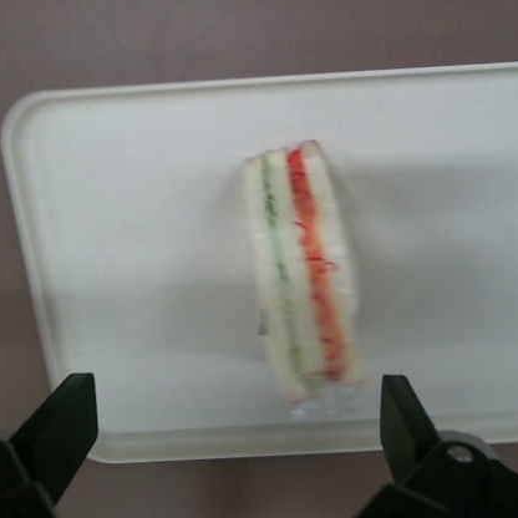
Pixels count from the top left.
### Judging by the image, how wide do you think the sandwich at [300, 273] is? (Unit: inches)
around 2.0 in

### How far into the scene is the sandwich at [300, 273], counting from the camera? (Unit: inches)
around 9.5 in

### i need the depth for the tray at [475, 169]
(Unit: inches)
around 12.1 in

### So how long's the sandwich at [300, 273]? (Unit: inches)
around 5.8 in

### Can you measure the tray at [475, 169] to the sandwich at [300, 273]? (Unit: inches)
around 5.7 in

